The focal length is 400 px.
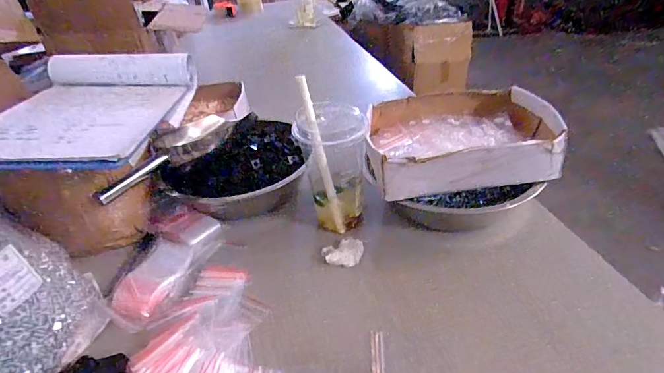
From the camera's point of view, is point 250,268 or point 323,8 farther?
point 323,8

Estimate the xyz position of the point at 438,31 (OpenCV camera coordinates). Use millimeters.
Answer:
(393, -571, 1468)

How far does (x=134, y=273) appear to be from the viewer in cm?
48.9

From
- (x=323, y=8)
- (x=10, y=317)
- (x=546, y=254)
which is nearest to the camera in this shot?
(x=10, y=317)

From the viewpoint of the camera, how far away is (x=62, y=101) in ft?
1.89

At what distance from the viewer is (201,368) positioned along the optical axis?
1.273ft

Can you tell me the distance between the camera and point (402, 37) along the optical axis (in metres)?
1.55

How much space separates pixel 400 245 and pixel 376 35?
51.80 inches

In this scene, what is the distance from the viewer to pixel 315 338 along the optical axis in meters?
0.42

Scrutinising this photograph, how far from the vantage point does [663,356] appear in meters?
0.39

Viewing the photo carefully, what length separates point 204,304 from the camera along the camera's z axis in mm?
467

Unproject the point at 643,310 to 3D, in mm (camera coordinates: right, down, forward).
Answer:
(320, 127, 409)

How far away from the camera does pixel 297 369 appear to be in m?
0.39

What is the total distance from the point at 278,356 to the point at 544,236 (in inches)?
13.92

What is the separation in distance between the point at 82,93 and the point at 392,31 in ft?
4.10

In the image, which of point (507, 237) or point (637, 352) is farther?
point (507, 237)

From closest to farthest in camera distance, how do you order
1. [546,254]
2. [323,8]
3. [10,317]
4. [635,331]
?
[10,317]
[635,331]
[546,254]
[323,8]

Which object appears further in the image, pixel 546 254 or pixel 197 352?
pixel 546 254

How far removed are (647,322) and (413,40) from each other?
4.278 feet

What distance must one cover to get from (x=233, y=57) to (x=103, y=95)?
129.3 centimetres

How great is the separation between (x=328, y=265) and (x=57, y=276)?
29.4 cm

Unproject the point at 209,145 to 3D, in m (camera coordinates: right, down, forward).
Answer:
(-0.181, -0.060, 0.589)

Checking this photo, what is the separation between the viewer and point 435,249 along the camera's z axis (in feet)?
1.68
